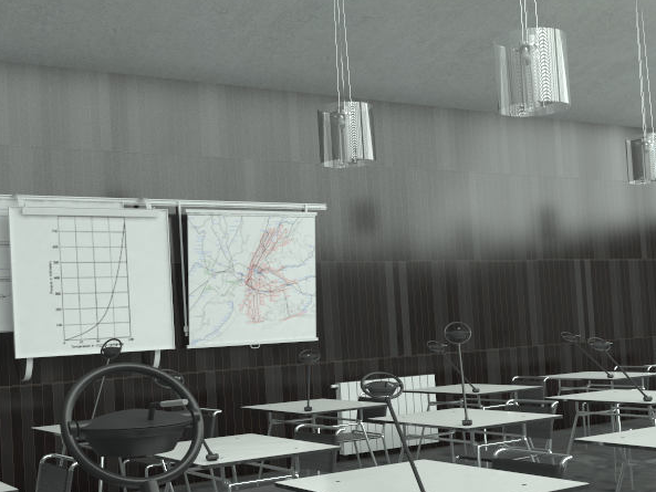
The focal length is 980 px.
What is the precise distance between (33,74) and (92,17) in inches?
29.2

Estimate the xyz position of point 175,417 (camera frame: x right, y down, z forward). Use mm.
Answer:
(-156, 175, 1002)

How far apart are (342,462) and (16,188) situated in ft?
11.6

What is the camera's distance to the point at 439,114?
9503 millimetres

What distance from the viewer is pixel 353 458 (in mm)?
8568

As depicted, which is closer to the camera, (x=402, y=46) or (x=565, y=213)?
(x=402, y=46)

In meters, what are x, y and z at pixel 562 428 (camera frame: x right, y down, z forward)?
(2.41, 1.88, 9.95)

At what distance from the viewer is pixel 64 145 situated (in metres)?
7.48

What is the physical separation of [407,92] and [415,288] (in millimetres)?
1809

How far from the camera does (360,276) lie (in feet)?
28.8

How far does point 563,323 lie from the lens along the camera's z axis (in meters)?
10.1

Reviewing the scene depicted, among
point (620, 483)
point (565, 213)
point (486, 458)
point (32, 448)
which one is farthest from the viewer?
point (565, 213)

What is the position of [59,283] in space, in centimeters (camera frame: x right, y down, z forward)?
(-193, 27, 710)

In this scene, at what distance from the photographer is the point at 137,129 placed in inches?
308

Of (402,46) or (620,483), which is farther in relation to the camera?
(402,46)

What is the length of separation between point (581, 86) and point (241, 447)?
6.39 meters

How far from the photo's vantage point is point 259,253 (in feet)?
26.6

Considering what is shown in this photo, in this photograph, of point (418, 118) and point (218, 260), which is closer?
point (218, 260)

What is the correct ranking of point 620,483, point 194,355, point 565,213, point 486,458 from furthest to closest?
point 565,213 > point 194,355 > point 486,458 > point 620,483

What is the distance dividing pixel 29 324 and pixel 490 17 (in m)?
4.38

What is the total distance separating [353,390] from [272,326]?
3.20 ft

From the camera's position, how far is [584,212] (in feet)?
34.2

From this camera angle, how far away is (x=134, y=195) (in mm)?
7727
